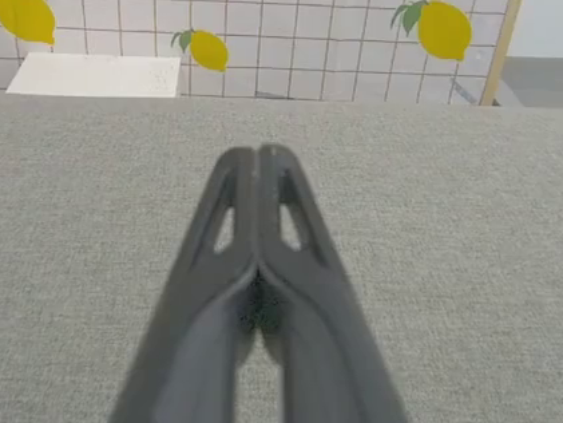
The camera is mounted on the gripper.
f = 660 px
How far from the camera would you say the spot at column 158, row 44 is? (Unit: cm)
88.7 centimeters
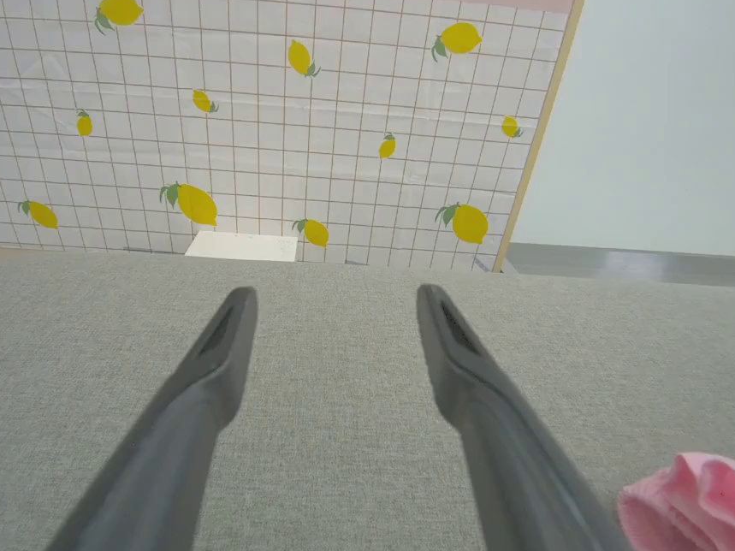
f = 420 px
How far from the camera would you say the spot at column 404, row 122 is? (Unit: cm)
80.2 centimeters
